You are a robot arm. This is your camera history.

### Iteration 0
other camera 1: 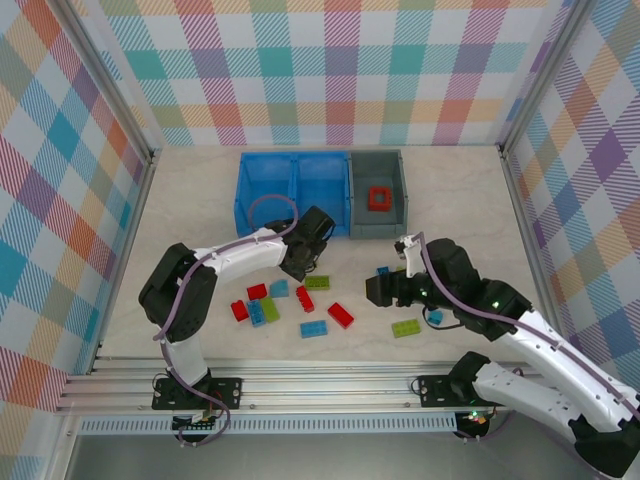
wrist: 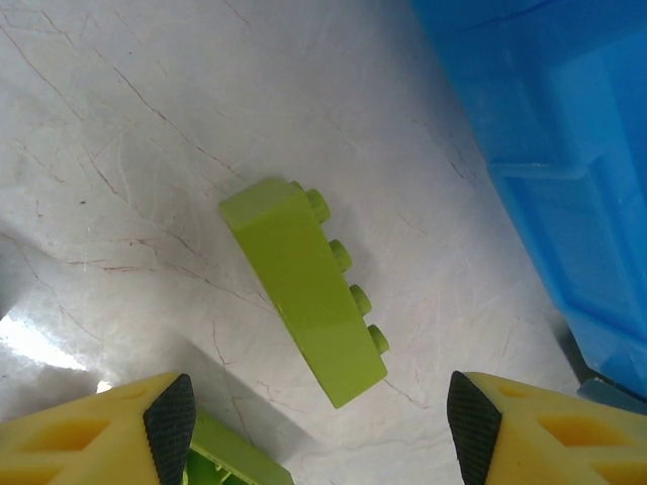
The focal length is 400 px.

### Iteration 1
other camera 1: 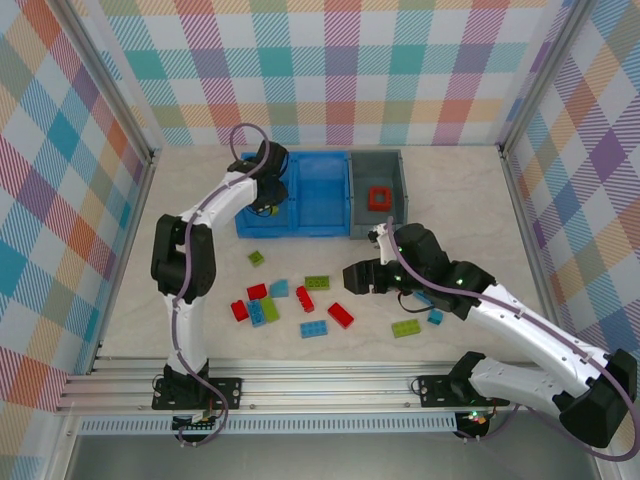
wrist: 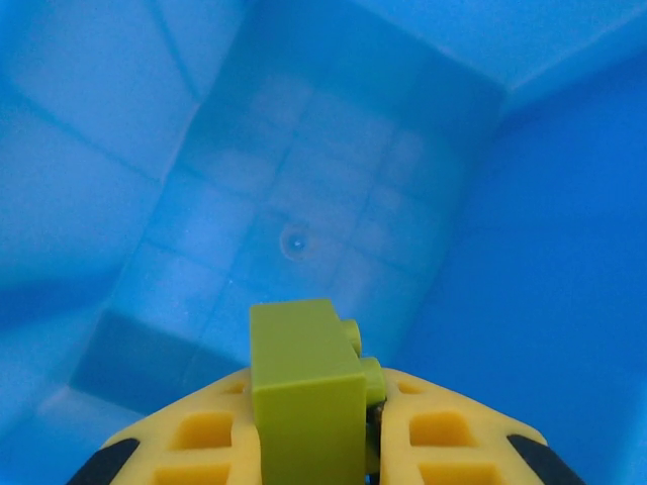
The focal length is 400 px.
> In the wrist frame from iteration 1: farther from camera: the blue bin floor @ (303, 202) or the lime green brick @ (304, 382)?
The blue bin floor
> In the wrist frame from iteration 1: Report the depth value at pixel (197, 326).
16.9 centimetres

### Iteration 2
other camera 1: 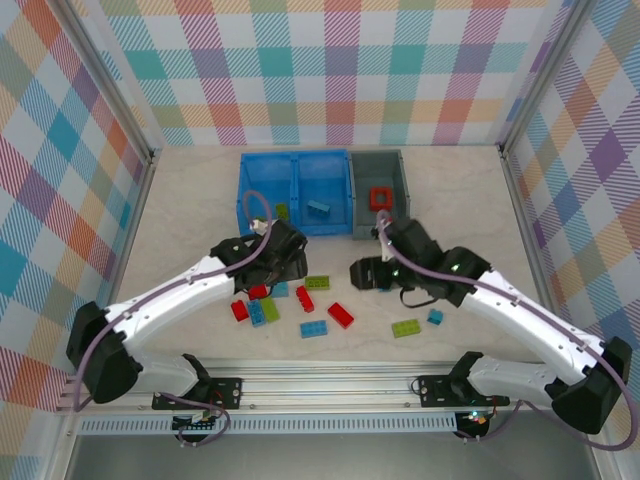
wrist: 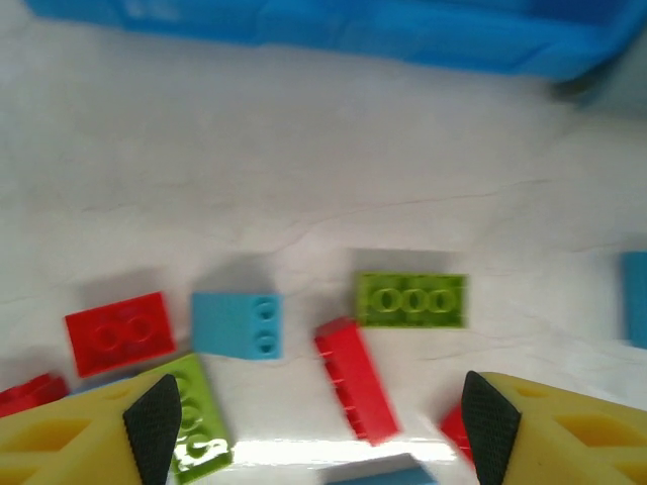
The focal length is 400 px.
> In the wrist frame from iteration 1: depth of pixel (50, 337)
12.4 centimetres
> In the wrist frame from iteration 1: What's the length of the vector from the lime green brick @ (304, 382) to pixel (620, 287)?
8.1 centimetres
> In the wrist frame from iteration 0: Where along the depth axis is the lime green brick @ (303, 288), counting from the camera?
10.1 centimetres
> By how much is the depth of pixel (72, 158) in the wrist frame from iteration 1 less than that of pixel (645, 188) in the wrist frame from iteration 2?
18.6 centimetres
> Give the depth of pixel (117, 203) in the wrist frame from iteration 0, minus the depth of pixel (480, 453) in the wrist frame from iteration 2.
2.5 centimetres
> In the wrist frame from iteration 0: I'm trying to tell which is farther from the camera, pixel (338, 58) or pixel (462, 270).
Pixel (462, 270)
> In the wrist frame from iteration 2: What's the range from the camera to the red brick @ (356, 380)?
20.6 centimetres
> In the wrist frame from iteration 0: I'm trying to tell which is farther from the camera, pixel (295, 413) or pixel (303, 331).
Pixel (295, 413)
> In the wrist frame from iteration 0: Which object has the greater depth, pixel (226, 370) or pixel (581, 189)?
Pixel (226, 370)
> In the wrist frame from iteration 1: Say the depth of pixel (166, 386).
16.7 centimetres
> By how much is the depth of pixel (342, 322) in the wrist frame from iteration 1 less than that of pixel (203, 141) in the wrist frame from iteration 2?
15.1 centimetres
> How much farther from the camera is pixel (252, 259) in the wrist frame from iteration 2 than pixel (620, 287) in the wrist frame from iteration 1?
13.8 centimetres
